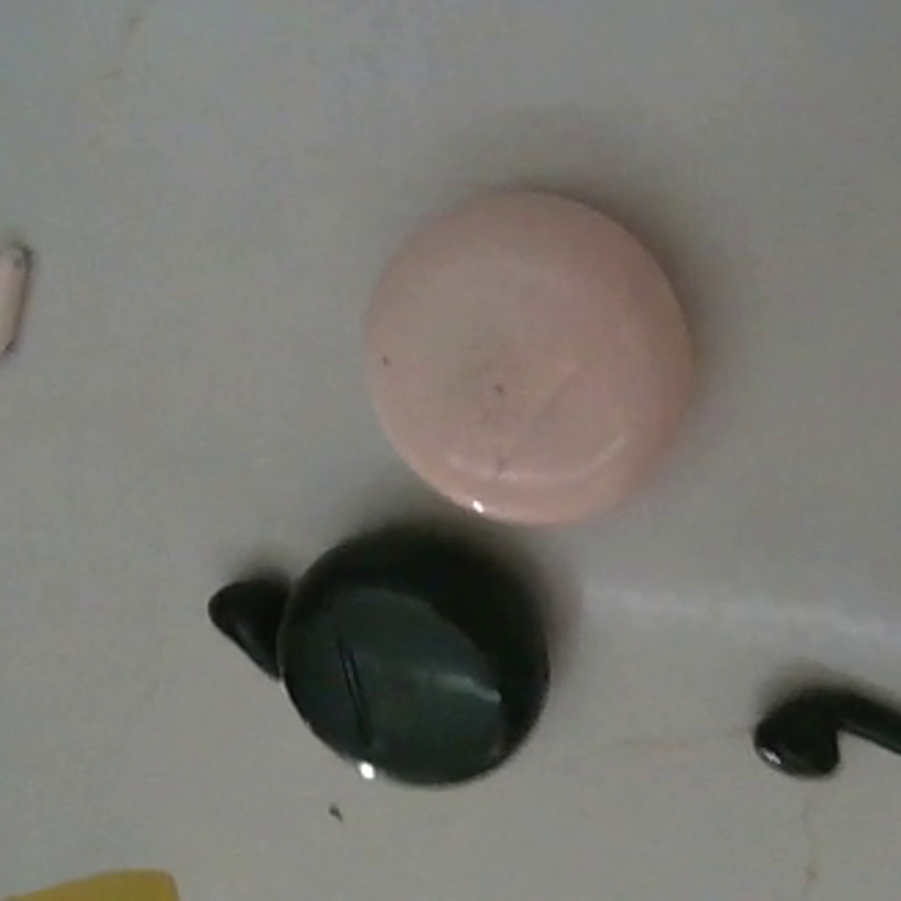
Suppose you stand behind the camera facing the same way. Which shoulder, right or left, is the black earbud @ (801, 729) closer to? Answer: Right
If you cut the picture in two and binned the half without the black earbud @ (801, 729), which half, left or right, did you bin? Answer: Left
